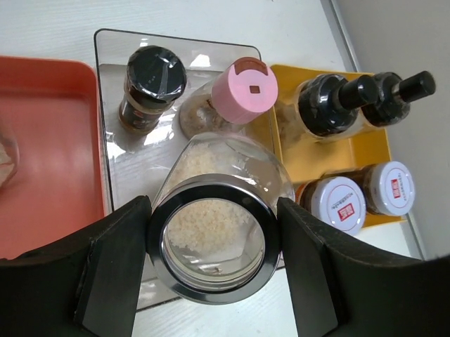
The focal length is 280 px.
The distance separating the black-lidded dark jar at x=155, y=78 from the fingertips is 9 cm.
The distance separating the white-lidded jar at x=333, y=199 from the fingertips is 15 cm.
The distance separating the yellow tray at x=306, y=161 from the fingertips is 25 cm.
The distance separating the pink-lidded jar at x=242, y=93 from the fingertips is 10 cm.
